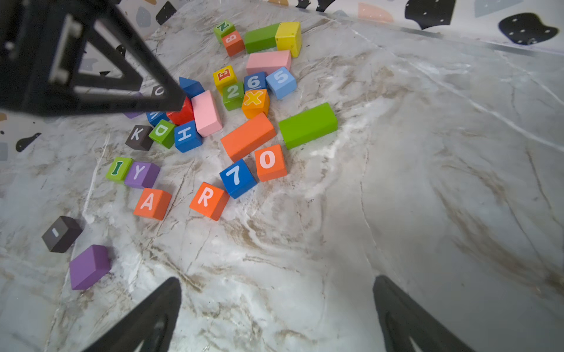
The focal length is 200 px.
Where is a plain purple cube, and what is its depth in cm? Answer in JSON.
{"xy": [91, 267], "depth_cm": 20.3}
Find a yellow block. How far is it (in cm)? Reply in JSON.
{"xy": [288, 33], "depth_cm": 26.0}
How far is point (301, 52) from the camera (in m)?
0.286
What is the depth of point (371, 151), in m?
0.200
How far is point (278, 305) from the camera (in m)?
0.164
